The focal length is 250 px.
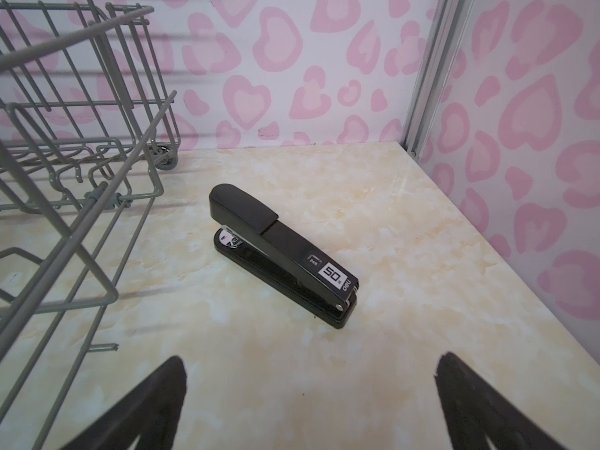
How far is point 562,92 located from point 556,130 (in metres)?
0.034

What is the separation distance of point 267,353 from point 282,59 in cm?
37.0

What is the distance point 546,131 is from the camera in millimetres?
262

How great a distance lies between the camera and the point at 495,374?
175mm

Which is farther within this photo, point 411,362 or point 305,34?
point 305,34

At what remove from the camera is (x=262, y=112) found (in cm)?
41.7

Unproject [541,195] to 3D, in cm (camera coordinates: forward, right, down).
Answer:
(27.0, 27.0, -3.1)

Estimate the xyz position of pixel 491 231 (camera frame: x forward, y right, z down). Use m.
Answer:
(0.336, 0.264, 0.009)

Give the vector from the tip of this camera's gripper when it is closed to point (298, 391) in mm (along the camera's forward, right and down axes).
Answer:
(73, -4, 53)

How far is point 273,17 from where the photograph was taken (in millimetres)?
345

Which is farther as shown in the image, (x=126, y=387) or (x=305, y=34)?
(x=305, y=34)

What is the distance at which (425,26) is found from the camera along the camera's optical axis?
37.1 cm

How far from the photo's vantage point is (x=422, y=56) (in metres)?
0.395

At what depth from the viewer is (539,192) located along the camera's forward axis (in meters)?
0.272

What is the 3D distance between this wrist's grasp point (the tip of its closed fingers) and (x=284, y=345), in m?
0.102

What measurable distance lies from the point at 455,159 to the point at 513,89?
113mm

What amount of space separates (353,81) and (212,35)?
0.215 meters

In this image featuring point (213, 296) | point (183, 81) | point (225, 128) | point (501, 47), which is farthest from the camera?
point (225, 128)

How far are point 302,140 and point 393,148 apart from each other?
159 mm

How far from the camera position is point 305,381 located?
0.172 meters

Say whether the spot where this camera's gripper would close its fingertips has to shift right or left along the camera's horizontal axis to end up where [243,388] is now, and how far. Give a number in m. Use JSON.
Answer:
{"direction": "left", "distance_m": 0.040}

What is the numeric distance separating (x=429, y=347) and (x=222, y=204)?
195mm

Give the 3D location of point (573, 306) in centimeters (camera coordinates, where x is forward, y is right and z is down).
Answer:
(24.6, 28.1, 7.9)

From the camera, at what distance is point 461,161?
0.377 metres

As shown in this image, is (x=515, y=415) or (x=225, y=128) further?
(x=225, y=128)

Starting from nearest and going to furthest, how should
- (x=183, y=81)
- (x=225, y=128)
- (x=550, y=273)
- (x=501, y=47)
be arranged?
(x=550, y=273)
(x=501, y=47)
(x=183, y=81)
(x=225, y=128)

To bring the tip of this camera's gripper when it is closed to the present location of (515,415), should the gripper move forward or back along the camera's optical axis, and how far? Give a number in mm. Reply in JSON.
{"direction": "back", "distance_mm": 32}
